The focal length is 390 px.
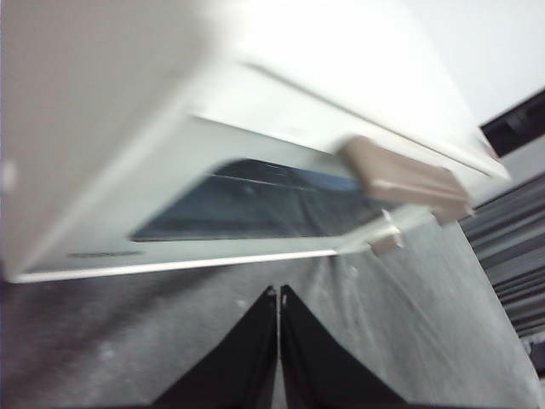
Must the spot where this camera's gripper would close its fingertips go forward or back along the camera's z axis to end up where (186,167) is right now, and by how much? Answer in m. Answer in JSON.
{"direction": "forward", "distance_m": 0.025}

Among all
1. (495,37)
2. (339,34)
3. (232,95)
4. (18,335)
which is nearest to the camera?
(232,95)

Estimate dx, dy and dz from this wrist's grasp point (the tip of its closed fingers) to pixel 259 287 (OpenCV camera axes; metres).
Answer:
(-0.019, 0.047, 0.236)

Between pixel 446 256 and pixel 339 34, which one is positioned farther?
pixel 446 256

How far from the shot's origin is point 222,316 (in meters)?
0.31

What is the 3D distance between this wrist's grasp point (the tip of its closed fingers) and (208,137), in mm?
59

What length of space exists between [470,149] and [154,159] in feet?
0.75

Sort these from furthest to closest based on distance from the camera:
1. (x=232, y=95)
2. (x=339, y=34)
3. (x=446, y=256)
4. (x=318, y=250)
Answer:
1. (x=446, y=256)
2. (x=318, y=250)
3. (x=339, y=34)
4. (x=232, y=95)

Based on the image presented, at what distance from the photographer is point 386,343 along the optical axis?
18.40 inches

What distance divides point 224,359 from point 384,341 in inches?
16.99

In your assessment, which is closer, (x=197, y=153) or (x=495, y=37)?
(x=197, y=153)

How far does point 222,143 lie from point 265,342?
74 mm

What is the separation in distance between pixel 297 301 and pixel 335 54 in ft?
0.31

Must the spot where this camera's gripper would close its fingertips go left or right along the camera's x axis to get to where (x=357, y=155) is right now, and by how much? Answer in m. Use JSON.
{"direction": "right", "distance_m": 0.032}

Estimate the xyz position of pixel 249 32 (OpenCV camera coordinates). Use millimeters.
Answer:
(-8, -45, 101)

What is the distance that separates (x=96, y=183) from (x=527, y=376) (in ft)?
3.05

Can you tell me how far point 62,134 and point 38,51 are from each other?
5.4 cm

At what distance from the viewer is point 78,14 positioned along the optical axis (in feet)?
0.48

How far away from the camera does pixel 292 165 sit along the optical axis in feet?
0.59

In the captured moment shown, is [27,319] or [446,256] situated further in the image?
[446,256]

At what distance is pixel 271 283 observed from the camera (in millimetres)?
373

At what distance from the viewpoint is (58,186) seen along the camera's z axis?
150 mm

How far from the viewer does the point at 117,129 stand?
123mm

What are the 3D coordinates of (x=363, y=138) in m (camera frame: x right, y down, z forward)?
(0.037, -0.029, 0.168)

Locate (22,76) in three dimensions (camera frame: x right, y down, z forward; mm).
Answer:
(-124, -62, 187)

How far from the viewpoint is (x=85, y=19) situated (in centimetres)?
14.3

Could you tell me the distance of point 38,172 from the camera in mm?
163
